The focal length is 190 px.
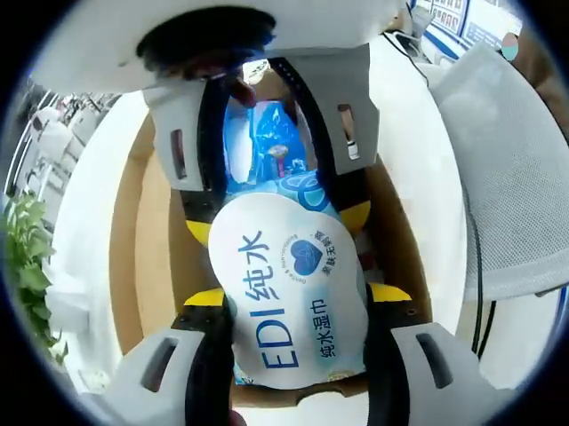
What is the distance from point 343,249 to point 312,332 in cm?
4.3

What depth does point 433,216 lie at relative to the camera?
0.610ft

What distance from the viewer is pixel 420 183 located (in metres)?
0.204

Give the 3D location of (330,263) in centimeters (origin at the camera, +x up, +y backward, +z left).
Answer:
(-2.7, -8.4, -1.8)

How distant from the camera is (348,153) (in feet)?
0.275

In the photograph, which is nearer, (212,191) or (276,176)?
(212,191)

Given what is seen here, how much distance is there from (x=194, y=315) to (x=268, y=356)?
4.1 cm

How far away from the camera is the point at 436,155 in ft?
0.715

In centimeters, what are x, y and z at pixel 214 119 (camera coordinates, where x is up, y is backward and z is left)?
(4.1, -7.7, 3.7)

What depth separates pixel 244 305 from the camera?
0.264 ft

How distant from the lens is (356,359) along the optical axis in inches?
2.60

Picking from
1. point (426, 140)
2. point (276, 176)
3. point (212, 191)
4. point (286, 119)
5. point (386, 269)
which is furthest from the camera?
point (426, 140)

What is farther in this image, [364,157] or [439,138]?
[439,138]

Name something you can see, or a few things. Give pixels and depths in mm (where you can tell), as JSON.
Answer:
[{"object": "open shoe box", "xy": [148, 240]}, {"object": "wet wipes pack", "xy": [289, 297], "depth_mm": 79}]

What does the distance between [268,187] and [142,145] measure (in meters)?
0.252

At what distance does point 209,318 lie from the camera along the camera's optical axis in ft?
0.220

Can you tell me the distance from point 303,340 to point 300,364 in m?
0.015

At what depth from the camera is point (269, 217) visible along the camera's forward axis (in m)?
0.094
